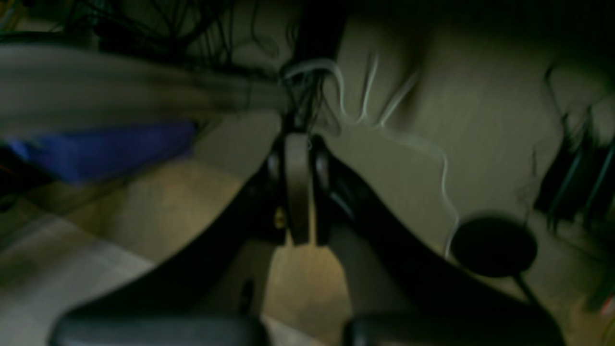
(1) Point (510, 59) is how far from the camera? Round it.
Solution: around 46 centimetres
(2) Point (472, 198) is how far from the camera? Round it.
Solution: around 54 centimetres
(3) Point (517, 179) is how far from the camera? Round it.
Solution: around 50 centimetres
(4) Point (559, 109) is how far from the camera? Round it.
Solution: around 46 centimetres
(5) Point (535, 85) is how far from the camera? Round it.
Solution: around 46 centimetres
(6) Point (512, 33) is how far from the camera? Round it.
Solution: around 45 centimetres
